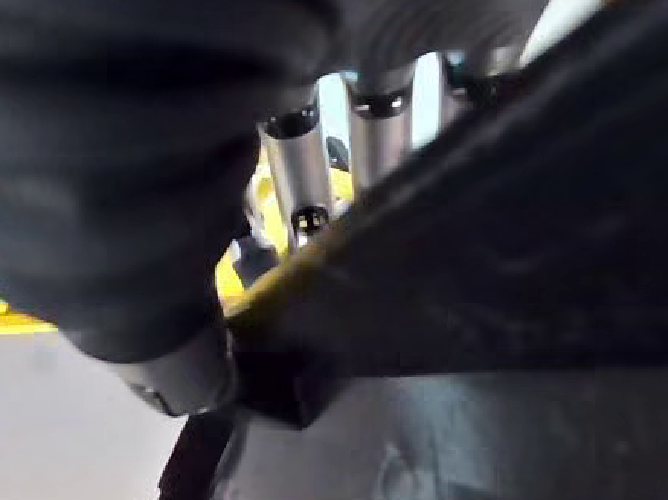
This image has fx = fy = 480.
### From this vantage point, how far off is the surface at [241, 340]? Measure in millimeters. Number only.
90

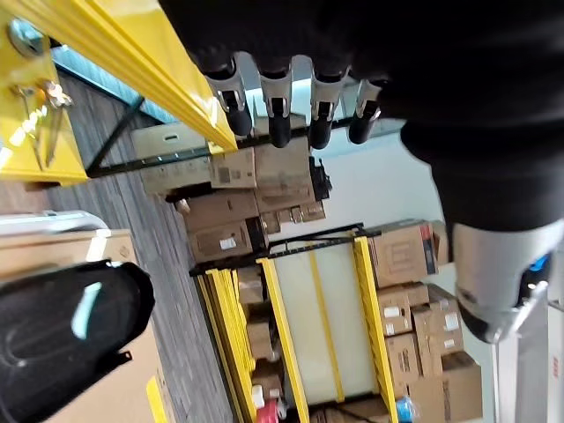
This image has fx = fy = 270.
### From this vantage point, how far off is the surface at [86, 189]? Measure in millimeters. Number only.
1133

